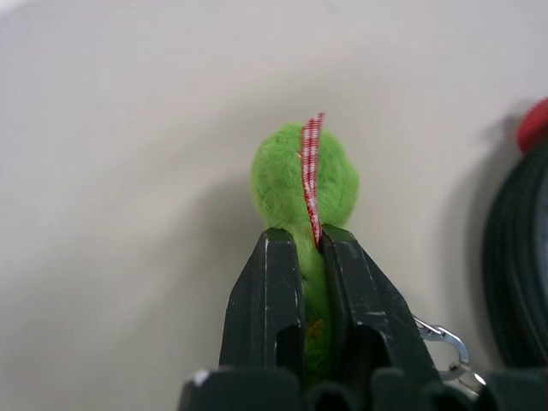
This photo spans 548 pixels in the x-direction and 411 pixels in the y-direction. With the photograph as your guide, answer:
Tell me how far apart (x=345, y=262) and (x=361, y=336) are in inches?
0.65

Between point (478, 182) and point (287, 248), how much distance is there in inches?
4.20

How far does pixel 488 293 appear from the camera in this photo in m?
0.122

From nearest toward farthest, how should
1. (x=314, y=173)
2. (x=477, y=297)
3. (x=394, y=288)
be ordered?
(x=394, y=288), (x=314, y=173), (x=477, y=297)

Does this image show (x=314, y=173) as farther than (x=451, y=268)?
No

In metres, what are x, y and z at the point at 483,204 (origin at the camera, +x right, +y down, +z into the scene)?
(0.084, 0.000, 0.137)

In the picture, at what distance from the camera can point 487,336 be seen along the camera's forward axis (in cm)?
11.7

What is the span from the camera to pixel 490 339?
0.382 feet

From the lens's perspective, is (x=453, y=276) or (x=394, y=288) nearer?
(x=394, y=288)

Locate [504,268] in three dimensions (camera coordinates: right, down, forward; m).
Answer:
(0.081, 0.022, 0.119)

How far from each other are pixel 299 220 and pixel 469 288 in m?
0.077

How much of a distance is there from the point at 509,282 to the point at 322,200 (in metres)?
0.075

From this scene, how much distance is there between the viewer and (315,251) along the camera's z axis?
0.086 meters

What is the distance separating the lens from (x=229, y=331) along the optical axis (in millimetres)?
64

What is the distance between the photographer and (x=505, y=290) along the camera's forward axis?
11.7 cm

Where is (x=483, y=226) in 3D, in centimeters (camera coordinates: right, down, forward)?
(8.1, 0.8, 13.3)

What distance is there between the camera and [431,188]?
0.472 feet

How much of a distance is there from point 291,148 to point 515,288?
9.0 cm

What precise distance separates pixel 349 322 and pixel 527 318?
8.5cm

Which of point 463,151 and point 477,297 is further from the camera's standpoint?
point 463,151

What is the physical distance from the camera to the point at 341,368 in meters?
0.066

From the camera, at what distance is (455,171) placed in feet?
0.480

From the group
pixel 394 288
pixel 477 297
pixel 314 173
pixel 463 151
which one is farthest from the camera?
pixel 463 151
